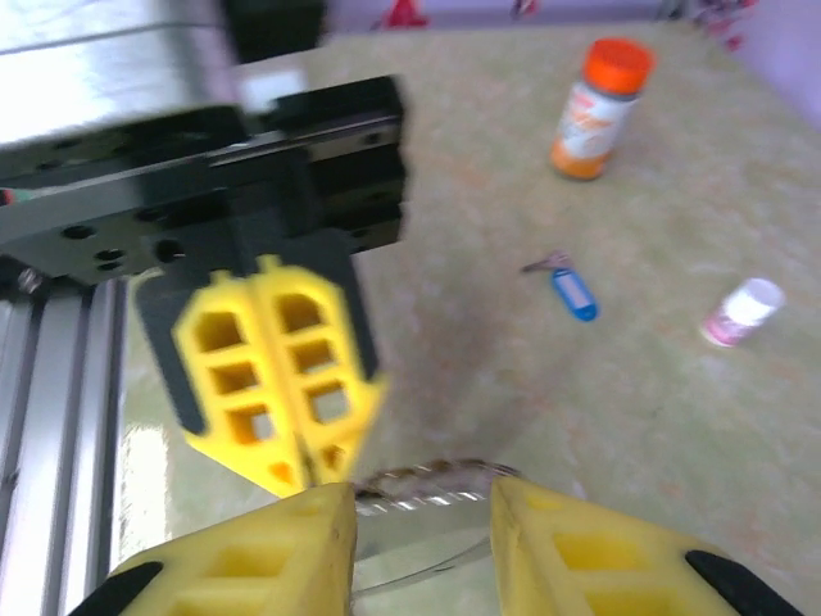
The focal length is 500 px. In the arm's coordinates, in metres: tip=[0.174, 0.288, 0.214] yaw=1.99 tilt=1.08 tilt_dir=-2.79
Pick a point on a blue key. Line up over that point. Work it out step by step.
Blue key: at (571, 289)
Where the gripper would land: (378, 614)
Error right in the image ≈ 0.141 m
Error up in the image ≈ 0.213 m
Image right, in the arm's axes = (cos(yaw), sin(yaw)) = (cos(1.99), sin(1.99)) = (-0.407, 0.913)
Image up, in the arm's axes = (-sin(yaw), cos(yaw)) = (-0.913, -0.407)
Move = error right × image right + error up × image up = 0.141 × (-0.407, 0.913) + 0.213 × (-0.913, -0.407) = (-0.252, 0.042) m
Target = tip + move = (0.174, 0.288) + (-0.252, 0.042) = (-0.078, 0.330) m
Length of the move = √((-0.252)² + 0.042²) = 0.255 m
Already lined up (within 0.02 m)? 0.255 ≥ 0.02, so no
